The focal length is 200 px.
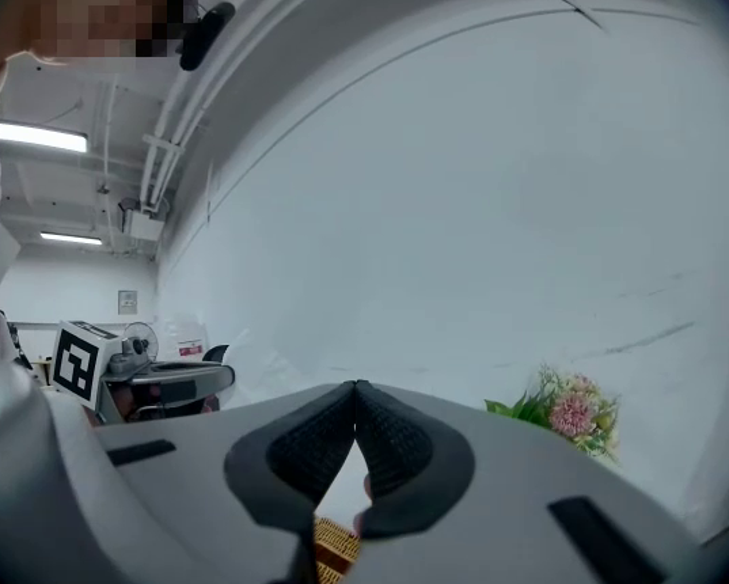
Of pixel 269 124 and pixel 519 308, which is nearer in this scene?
pixel 519 308

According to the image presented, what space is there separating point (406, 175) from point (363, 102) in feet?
1.300

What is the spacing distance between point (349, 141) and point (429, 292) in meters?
0.574

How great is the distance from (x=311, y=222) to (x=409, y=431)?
2.361ft

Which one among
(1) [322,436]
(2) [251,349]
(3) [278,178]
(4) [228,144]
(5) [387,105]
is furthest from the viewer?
(4) [228,144]

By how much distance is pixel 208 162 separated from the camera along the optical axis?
138.5cm

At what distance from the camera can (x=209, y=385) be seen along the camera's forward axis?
0.167m

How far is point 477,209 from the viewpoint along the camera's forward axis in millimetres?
419

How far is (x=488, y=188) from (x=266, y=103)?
141.7cm

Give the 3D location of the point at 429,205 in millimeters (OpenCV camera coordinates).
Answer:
(165, -215, 478)

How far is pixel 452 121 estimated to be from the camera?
1.405ft

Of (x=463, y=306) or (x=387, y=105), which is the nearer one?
(x=463, y=306)

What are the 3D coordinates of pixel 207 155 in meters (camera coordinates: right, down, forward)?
(-1.508, -1.286, 1.419)

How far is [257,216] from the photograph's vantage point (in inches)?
35.20

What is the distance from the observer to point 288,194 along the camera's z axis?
2.520 feet

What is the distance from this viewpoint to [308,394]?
0.098 metres

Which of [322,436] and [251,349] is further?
[251,349]

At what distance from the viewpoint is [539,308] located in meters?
0.354

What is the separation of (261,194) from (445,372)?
1062 mm

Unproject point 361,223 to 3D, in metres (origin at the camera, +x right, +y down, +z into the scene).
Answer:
(-0.008, -0.202, 0.584)

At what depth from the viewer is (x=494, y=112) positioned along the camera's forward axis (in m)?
0.368

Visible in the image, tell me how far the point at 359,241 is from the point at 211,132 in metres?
2.200

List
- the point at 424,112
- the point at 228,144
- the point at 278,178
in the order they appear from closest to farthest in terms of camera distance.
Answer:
the point at 424,112 → the point at 278,178 → the point at 228,144
